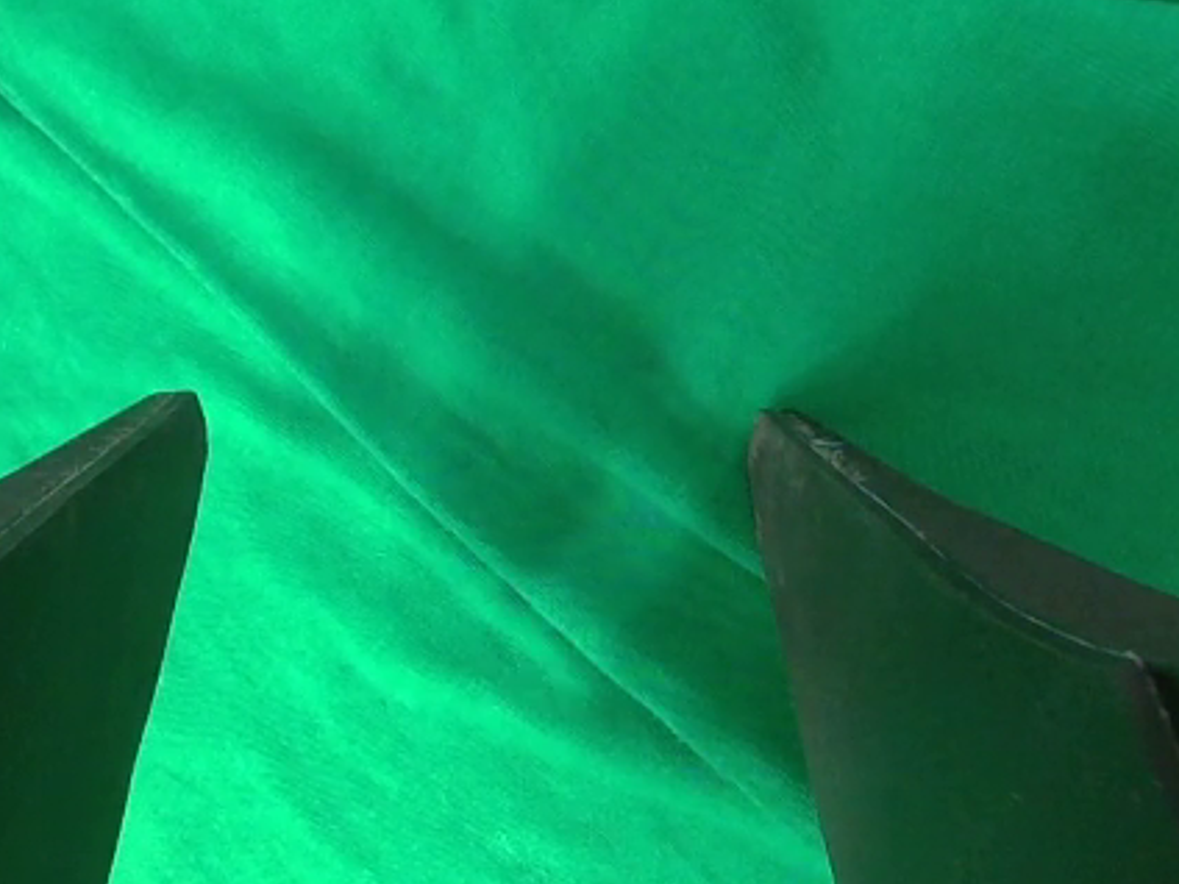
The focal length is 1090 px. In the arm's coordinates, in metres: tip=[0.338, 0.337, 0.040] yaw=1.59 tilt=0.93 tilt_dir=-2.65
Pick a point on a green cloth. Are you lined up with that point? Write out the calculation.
Green cloth: pixel (501, 68)
Where the gripper would land if lowered vertically: (537, 414)
Offset right in the picture ≈ -0.006 m
Offset up in the picture ≈ 0.052 m
Picture right, in the arm's axes = (cos(yaw), sin(yaw)) = (cos(1.59), sin(1.59)) = (-0.019, 1.000)
Picture up, in the arm's axes = (-sin(yaw), cos(yaw)) = (-1.000, -0.019)
Move = offset right × picture right + offset up × picture up = -0.006 × (-0.019, 1.000) + 0.052 × (-1.000, -0.019) = (-0.052, -0.007) m
Goal = tip + move = (0.338, 0.337) + (-0.052, -0.007) = (0.286, 0.330) m
Length of the move = √((-0.052)² + (-0.007)²) = 0.052 m
Lined up (within 0.02 m)? 0.052 ≥ 0.02, so no
